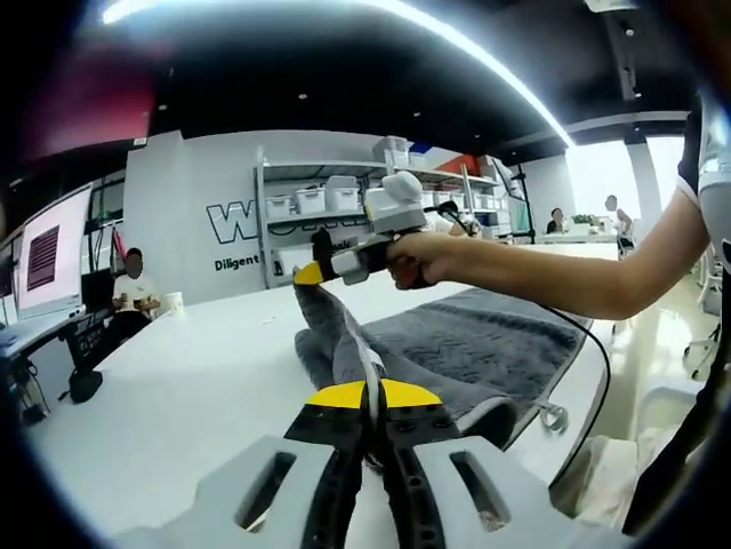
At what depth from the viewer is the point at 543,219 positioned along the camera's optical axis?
4360 millimetres

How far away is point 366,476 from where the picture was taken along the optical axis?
4.71 inches

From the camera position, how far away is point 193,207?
2.124 meters

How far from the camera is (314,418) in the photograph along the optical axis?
0.075 metres

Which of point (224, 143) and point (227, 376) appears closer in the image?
point (227, 376)

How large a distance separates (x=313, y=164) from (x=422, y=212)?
2407 mm

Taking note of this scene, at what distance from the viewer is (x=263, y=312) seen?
2.093 ft

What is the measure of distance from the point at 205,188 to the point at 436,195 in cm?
310.9

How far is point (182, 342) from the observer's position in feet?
1.339

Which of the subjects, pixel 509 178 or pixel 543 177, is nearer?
pixel 509 178

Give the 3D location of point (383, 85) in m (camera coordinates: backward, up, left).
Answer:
(-2.187, 2.187, -0.156)

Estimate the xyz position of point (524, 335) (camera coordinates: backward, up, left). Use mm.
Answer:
(-265, -81, -204)

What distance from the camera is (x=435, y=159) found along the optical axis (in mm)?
3946

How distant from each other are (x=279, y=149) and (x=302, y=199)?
41.95 inches

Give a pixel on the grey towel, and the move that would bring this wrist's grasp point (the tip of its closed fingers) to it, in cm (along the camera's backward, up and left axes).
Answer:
[480, 350], offset (-13.5, -4.1, -13.5)

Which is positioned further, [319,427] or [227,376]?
[227,376]

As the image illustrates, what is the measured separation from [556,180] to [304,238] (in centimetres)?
533.3

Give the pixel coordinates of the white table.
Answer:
(173,400)

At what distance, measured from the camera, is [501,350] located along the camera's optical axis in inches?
9.72
